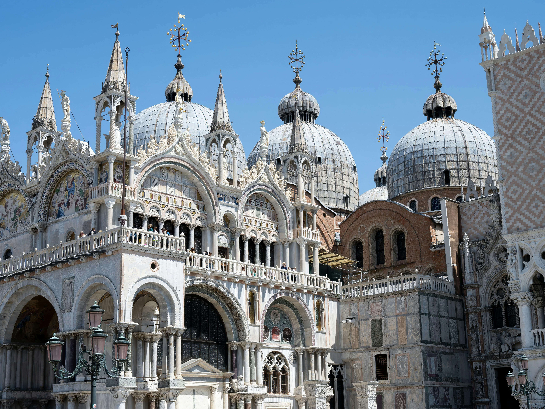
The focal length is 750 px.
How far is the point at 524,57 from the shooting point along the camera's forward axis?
29690 mm

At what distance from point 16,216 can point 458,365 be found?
20.8 metres

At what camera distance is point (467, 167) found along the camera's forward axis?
1891 inches

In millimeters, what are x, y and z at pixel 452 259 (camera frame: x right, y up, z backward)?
(8341, -2546, -34905)

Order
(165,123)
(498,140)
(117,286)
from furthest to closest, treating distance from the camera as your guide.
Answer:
(165,123) → (498,140) → (117,286)

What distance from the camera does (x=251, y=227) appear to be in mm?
33633

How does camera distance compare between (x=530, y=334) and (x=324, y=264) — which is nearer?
(x=530, y=334)

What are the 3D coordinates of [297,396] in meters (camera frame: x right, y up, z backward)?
(1.06, -8.11, -31.79)

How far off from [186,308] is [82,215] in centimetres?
549

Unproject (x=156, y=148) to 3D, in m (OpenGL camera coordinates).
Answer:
(-4.63, 2.22, -30.21)

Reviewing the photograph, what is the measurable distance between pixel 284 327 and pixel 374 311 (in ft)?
13.3

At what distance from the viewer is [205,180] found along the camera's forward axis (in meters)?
31.8

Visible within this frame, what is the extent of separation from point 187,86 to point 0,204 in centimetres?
1671

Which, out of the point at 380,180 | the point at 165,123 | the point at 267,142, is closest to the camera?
the point at 267,142

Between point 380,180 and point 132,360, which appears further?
point 380,180

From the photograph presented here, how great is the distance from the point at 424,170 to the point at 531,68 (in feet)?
64.3

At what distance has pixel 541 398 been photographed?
88.3 ft

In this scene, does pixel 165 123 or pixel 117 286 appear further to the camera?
pixel 165 123

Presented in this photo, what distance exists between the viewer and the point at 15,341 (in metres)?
30.2

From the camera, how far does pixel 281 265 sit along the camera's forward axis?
3378 centimetres

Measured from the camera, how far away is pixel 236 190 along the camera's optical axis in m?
32.9

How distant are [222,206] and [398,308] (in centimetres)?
879

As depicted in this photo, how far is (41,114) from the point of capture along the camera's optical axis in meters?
33.6
